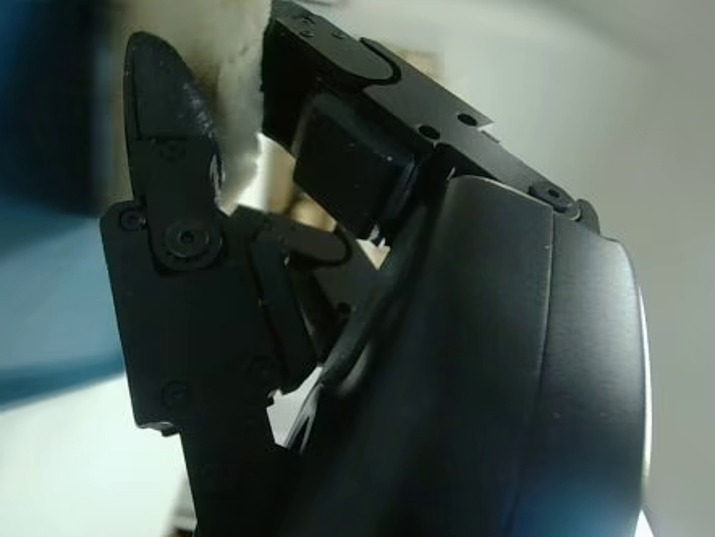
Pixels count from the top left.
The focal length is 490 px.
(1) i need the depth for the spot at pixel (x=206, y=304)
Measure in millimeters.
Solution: 76 mm
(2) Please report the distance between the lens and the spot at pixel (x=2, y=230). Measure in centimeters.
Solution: 12.7 cm
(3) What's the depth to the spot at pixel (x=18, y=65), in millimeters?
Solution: 119 mm
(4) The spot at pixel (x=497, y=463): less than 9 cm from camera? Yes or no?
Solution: Yes
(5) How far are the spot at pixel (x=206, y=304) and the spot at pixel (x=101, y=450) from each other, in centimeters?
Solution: 21.8 cm
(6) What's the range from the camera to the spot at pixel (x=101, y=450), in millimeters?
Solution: 239 mm
